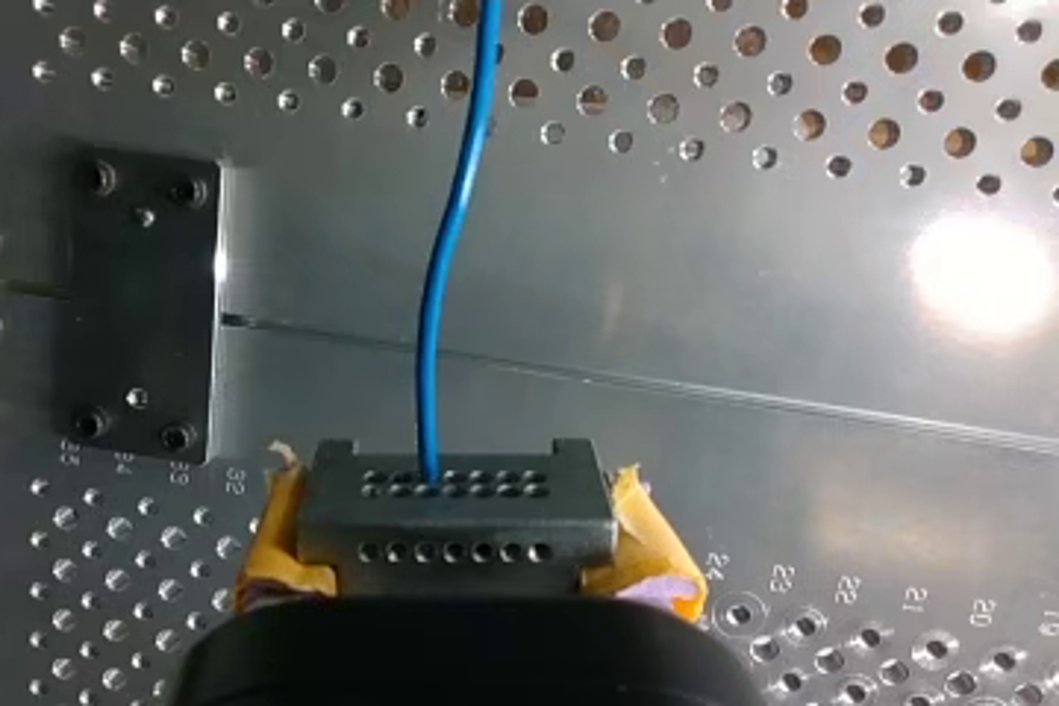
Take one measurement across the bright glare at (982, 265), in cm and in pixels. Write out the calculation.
Real span ≈ 3.3 cm
Edge pixels: (982, 216), (982, 333)
Span in the image = 333 - 216 = 117 px
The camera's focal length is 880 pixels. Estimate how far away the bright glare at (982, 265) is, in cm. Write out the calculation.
Distance from the camera = focal length * real span / span in the image = 880 * 3.3 / 117 = 24.8 cm
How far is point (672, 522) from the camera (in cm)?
28.0
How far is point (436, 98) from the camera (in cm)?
26.1
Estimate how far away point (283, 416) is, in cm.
29.3
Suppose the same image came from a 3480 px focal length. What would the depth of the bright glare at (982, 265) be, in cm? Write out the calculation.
Distance from the camera = focal length * real span / span in the image = 3480 * 3.3 / 117 = 98.2 cm
